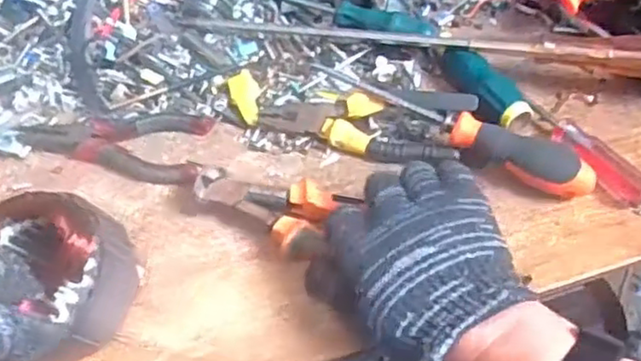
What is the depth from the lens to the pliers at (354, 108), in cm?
52.1
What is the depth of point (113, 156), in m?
0.522
